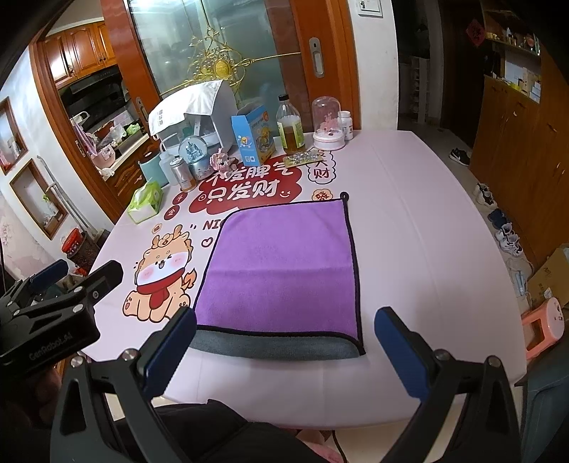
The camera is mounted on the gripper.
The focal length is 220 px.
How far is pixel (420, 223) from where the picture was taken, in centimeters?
40.2
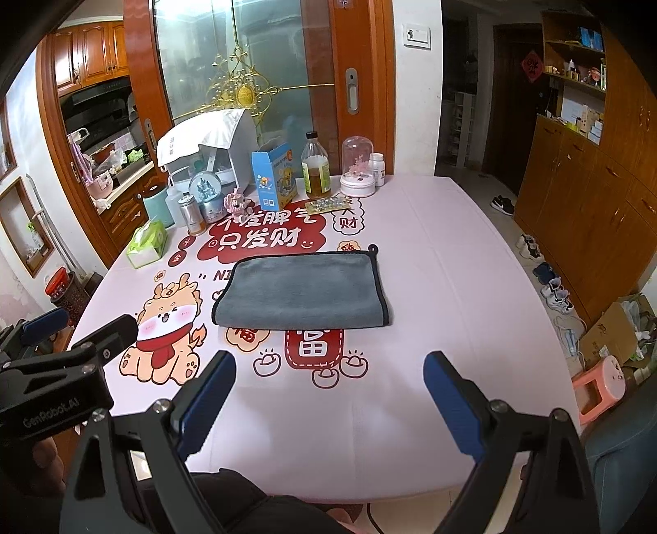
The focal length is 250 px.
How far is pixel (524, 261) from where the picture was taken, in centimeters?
150.7
